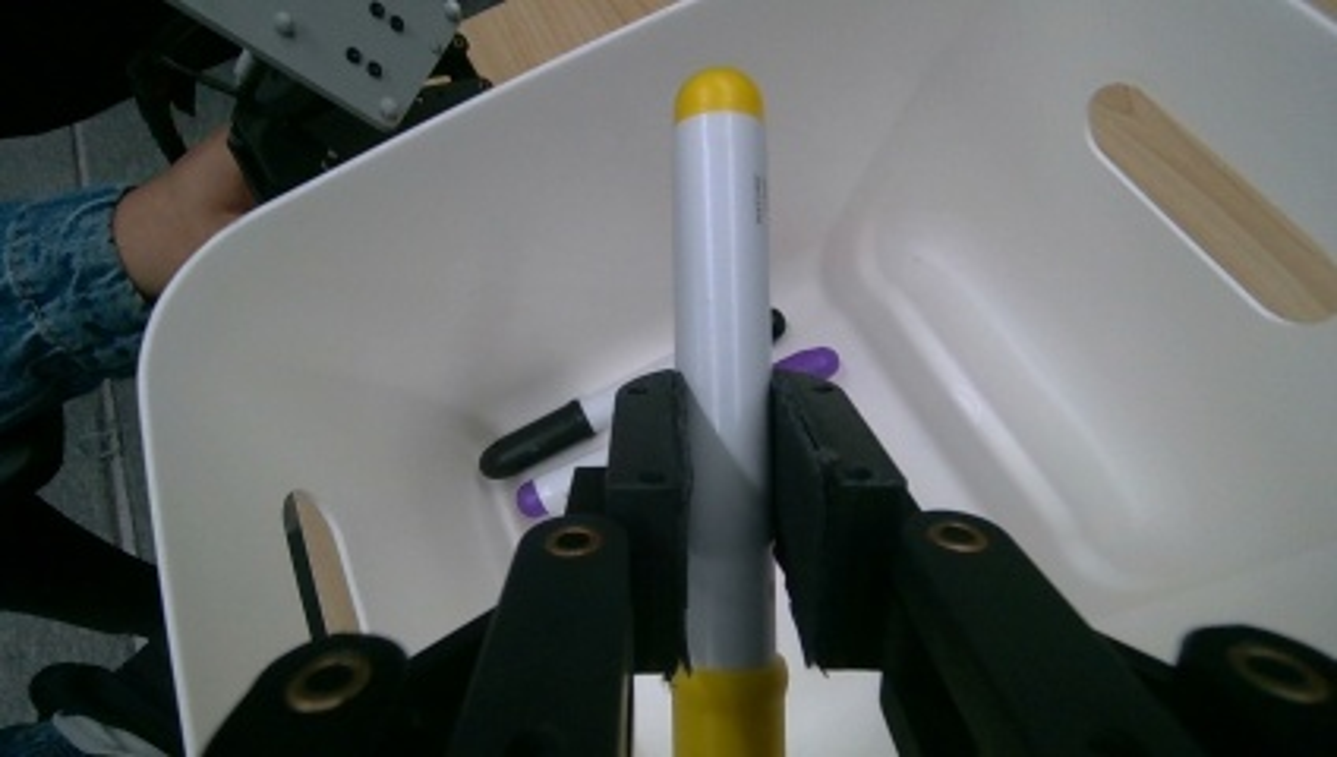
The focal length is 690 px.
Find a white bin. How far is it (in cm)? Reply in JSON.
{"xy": [1098, 402], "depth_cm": 23.7}
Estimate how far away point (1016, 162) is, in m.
0.224
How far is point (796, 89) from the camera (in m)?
0.208
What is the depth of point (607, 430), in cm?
26.8
